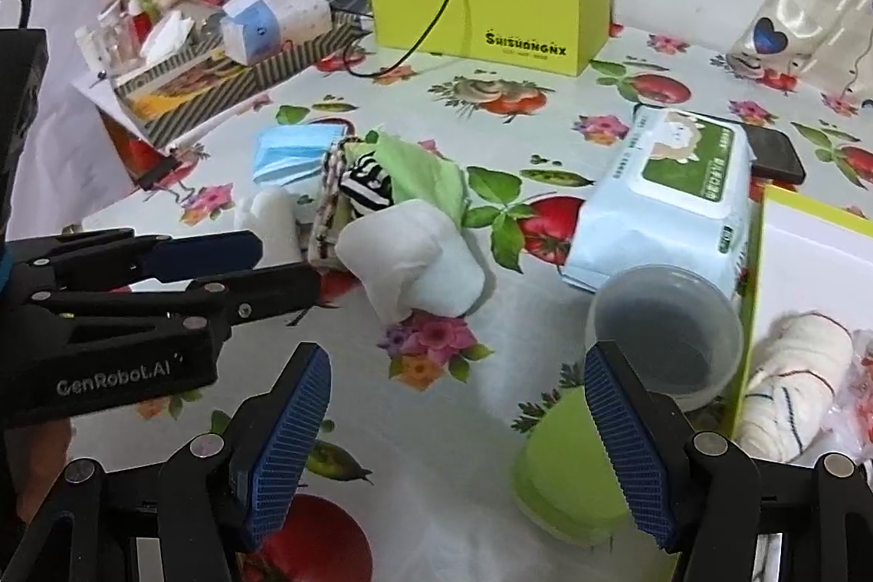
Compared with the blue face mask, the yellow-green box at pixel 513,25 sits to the right in the photo.
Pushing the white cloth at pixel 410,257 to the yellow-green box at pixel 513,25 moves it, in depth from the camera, farther
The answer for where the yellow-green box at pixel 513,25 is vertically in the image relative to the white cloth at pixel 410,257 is up.
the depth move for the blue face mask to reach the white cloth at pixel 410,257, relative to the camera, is closer
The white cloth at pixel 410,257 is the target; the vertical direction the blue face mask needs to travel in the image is down.
